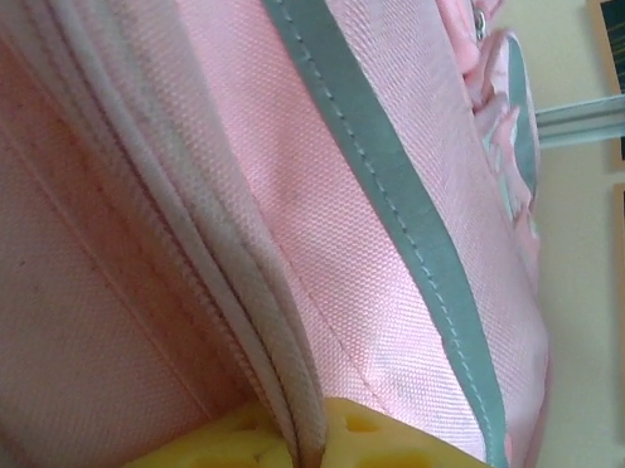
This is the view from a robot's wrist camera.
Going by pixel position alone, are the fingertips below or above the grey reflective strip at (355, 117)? below
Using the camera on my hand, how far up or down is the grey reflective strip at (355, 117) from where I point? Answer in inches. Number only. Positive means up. +2.0
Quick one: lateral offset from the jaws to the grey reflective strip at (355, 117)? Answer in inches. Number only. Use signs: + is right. +0.5
